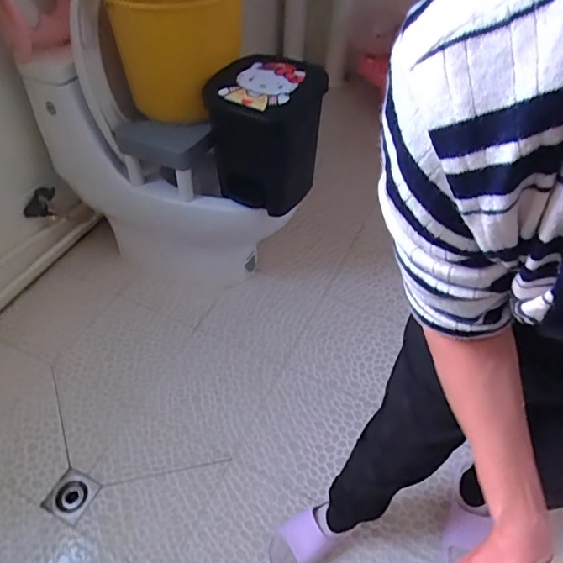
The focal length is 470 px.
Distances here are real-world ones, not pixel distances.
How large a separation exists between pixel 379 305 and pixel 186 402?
0.70m

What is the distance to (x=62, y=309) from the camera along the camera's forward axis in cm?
158.1

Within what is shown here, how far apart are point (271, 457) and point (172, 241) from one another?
661 millimetres

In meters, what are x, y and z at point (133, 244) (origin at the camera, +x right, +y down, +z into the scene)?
(-0.438, -0.110, 1.396)

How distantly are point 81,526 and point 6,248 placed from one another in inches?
34.69

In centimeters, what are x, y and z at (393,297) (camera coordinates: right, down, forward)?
(38.0, 5.3, 160.0)

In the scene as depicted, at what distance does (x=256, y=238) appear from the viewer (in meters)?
1.51

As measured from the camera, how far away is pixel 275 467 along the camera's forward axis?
1.22 metres

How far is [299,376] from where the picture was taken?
141.0cm

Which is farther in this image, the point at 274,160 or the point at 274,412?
the point at 274,412

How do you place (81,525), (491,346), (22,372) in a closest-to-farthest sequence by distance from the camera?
(491,346) < (81,525) < (22,372)

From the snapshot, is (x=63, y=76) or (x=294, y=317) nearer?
(x=63, y=76)

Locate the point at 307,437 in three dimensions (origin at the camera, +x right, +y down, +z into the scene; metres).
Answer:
(0.071, 0.420, 1.275)

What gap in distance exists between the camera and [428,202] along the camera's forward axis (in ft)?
0.81

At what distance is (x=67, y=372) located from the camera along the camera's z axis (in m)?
1.41

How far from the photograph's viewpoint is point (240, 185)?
119.3 cm

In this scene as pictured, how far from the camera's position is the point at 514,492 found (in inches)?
17.60

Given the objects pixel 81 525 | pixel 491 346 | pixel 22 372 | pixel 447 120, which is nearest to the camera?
pixel 447 120

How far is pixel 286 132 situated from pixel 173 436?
0.85m

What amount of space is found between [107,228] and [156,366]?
0.59 meters

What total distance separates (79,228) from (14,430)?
0.70m

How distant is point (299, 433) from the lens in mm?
1280

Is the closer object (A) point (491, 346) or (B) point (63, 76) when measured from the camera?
(A) point (491, 346)
